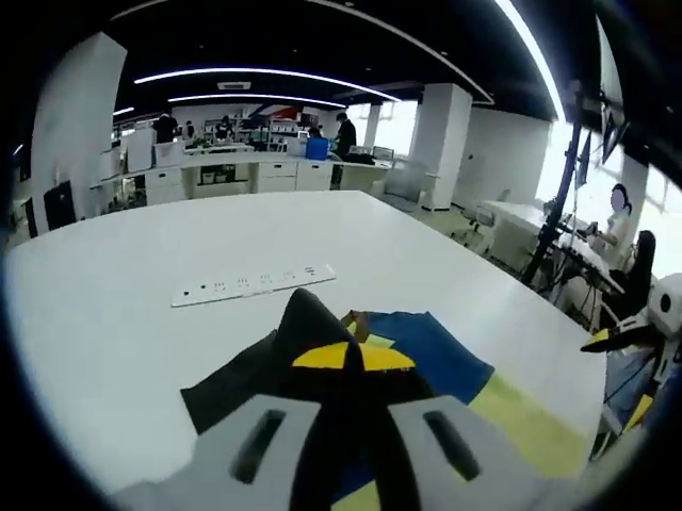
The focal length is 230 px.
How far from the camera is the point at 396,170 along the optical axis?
2.69m

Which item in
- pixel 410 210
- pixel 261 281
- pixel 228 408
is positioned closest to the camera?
pixel 228 408

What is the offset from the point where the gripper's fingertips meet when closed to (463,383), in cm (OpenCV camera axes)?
(14.0, 11.3, 9.3)

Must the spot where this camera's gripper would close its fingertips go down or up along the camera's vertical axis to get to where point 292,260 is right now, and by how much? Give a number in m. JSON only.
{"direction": "up", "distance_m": 0.033}

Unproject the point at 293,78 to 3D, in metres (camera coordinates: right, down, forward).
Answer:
(-1.492, -4.445, 4.371)

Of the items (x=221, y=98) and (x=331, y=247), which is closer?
(x=331, y=247)

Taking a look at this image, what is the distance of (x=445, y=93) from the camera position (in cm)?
322.8

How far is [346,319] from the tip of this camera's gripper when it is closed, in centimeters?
19.0

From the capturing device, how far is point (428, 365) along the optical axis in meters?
0.24

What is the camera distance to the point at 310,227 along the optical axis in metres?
0.59

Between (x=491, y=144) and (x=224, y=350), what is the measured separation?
17.006 feet

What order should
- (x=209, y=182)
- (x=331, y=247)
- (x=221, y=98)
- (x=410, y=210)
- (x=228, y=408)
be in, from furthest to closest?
(x=221, y=98) → (x=209, y=182) → (x=410, y=210) → (x=331, y=247) → (x=228, y=408)

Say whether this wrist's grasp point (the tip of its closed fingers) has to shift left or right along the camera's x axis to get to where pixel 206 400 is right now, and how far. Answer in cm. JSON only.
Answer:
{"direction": "left", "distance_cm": 14.8}

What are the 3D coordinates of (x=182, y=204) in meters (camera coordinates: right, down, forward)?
(-0.609, -0.167, 0.631)

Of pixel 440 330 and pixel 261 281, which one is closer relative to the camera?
pixel 440 330

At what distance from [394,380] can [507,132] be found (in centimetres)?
514.4

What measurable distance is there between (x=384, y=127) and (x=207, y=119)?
499.1cm

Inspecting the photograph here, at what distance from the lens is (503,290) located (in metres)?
0.44

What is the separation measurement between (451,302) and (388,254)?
0.19 m

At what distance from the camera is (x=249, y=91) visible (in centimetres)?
454.1

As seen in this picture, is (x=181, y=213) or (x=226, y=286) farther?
(x=181, y=213)

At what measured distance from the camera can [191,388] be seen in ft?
0.53

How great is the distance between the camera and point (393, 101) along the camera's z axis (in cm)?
498.2

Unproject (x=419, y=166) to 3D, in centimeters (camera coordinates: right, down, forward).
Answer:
(84.2, -105.5, 257.7)

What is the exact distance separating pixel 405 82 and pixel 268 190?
4.19m

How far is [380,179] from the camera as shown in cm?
291.0

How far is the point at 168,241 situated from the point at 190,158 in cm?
229.3
